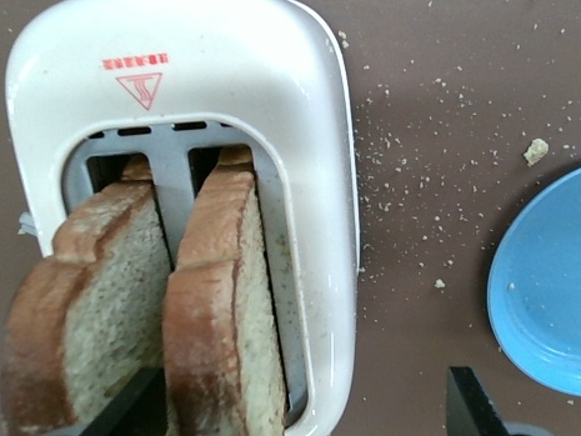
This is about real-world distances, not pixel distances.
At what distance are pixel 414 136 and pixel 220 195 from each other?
0.203 meters

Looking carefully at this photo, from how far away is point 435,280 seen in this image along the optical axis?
1.218ft

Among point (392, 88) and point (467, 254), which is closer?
point (392, 88)

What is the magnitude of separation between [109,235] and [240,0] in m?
0.094

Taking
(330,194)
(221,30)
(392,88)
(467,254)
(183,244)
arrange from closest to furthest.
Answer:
(183,244), (221,30), (330,194), (392,88), (467,254)

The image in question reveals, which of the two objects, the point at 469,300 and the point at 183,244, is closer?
the point at 183,244

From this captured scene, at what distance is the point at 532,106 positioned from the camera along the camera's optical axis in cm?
31.6

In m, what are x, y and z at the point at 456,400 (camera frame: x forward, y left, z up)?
(0.131, -0.046, -0.050)

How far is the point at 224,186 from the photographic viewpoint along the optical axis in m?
0.177

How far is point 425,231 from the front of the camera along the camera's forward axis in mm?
358

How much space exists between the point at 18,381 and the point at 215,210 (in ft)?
0.233

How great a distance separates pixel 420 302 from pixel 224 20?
281 millimetres

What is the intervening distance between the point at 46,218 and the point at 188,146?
0.066 metres

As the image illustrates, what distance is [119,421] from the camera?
12.7 cm

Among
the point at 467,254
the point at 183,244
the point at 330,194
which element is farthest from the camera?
the point at 467,254

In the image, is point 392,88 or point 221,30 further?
point 392,88

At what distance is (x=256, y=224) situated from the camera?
190 millimetres

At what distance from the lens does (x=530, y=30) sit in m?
0.299

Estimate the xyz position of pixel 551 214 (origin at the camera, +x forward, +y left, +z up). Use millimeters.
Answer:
(329, -186, 2)

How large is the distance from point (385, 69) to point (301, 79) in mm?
162

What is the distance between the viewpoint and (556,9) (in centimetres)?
29.2

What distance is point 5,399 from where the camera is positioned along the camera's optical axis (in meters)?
0.140

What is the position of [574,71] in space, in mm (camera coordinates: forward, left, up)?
(304, -191, 99)
